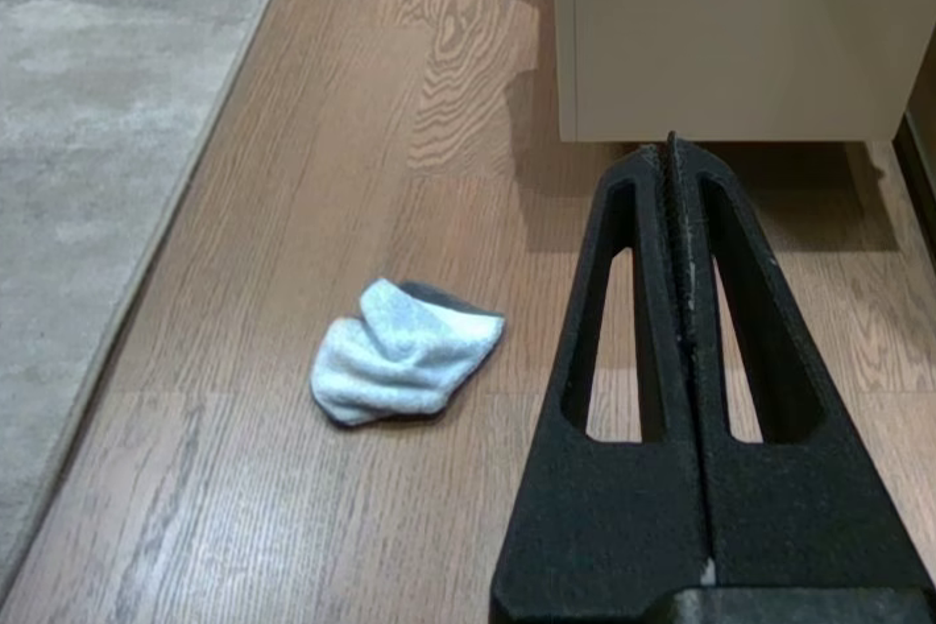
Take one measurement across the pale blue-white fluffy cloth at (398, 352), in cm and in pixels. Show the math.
True span ≈ 12.4 cm
Endpoints: (358, 319), (450, 395)
Span in pixels = √((450 − 358)² + (395 − 319)²) = 119 px
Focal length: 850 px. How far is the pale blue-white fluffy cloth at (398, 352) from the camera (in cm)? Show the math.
Depth = focal length × true span / span in pixels = 850 × 12.4 / 119 = 88.6 cm
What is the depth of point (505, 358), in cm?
88.6
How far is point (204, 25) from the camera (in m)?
1.268
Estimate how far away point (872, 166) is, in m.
1.091
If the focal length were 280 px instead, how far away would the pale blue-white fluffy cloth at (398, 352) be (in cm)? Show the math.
Depth = focal length × true span / span in pixels = 280 × 12.4 / 119 = 29.2 cm
